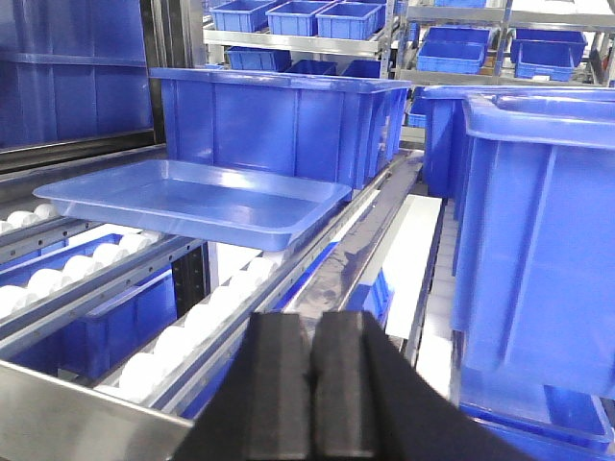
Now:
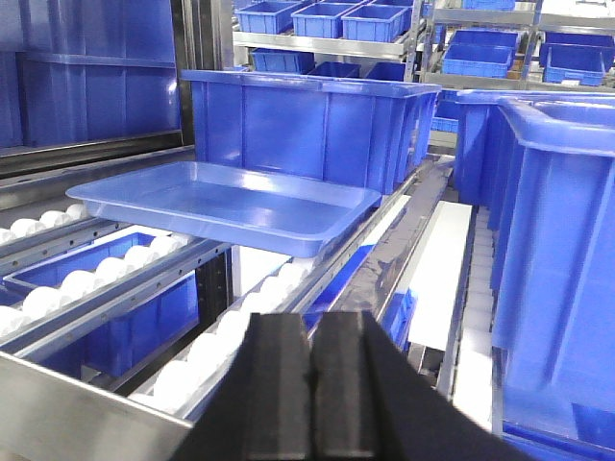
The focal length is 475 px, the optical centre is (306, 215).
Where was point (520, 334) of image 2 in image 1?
[474, 317]
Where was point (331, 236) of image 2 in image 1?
[300, 230]
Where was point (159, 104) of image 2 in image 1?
[131, 103]
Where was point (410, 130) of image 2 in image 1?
[380, 125]
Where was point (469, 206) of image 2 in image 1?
[438, 199]
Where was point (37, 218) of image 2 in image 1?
[5, 219]
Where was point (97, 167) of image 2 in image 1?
[66, 167]
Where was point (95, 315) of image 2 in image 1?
[63, 313]
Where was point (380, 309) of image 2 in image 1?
[343, 298]
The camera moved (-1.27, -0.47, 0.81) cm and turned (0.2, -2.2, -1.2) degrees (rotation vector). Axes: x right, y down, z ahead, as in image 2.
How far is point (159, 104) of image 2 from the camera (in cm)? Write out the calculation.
Match in image 1: (131, 103)
Lens distortion: small
Without the rotation = (131, 103) rotated by (-0.2, 2.2, 1.2) degrees = (154, 103)
Disparity in x = 154 - 159 = -5 px, too small to triangulate
Depth ~ 97.2 cm
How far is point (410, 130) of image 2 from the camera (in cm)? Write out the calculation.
Match in image 1: (380, 125)
Lens distortion: small
Without the rotation = (380, 125) rotated by (-0.2, 2.2, 1.2) degrees = (401, 128)
Disparity in x = 401 - 410 = -9 px, too small to triangulate
Depth ~ 76.7 cm
